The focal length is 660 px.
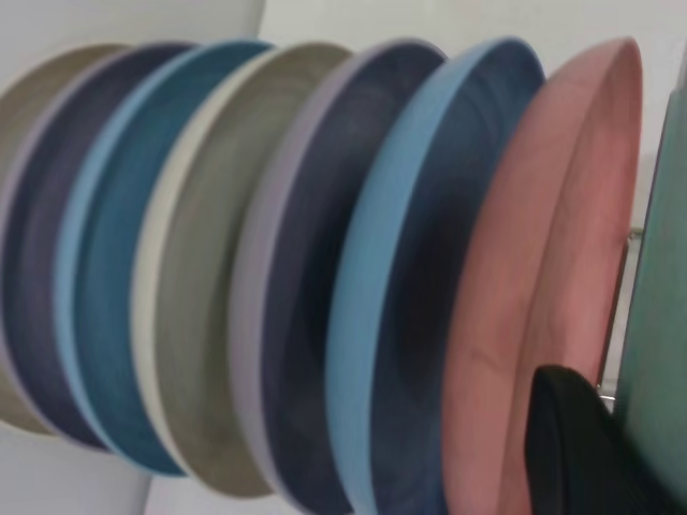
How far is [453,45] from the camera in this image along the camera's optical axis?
1.295 feet

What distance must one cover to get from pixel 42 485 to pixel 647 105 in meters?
0.426

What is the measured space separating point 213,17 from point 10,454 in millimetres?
315

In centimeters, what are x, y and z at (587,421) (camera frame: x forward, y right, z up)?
(10.5, 3.7, -2.5)

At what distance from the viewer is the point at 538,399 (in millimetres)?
121

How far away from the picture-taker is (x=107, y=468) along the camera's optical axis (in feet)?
1.458

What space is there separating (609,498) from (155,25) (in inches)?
17.36

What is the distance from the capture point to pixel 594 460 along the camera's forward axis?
3.72 inches

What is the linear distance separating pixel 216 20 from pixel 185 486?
1.047 ft

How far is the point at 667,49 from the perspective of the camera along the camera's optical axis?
347 mm

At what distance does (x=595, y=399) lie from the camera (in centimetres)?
11.2

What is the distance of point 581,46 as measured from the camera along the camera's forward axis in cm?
36.7

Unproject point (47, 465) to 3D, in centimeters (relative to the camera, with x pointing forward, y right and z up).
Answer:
(42.3, -19.3, -12.8)

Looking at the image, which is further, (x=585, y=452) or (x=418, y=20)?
(x=418, y=20)

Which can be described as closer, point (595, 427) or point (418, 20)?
point (595, 427)

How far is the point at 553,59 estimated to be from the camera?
0.372 meters

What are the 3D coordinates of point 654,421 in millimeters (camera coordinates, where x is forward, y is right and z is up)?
(105, 48, -25)

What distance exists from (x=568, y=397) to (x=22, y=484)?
407 millimetres

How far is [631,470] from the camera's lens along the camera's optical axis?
93 millimetres

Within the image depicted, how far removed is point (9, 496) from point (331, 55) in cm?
34.4
